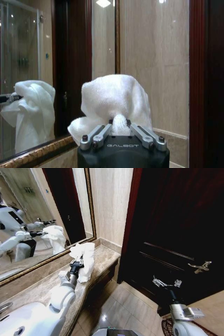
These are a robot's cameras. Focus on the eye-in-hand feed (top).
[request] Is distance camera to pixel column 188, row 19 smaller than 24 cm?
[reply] no
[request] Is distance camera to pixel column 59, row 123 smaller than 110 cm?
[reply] no
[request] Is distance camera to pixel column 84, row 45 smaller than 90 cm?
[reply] no
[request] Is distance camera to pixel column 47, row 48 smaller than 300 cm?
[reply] yes
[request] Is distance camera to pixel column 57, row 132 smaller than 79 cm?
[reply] no
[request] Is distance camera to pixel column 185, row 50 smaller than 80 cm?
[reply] yes
